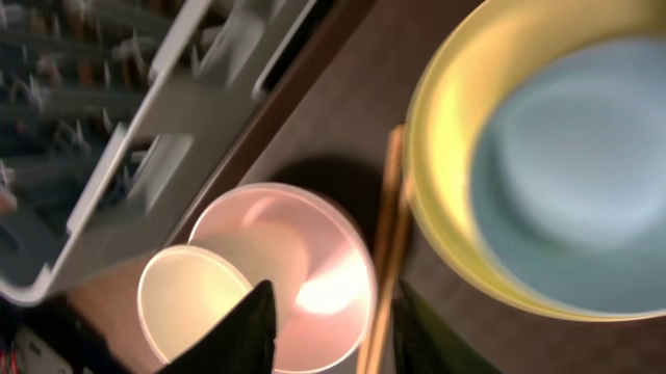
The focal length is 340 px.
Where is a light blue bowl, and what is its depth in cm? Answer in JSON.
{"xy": [569, 165], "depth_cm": 18.9}
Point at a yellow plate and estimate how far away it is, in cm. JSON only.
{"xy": [516, 32], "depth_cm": 17.9}
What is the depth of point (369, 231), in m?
0.23
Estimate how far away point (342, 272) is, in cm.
21.0
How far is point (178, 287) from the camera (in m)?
0.18
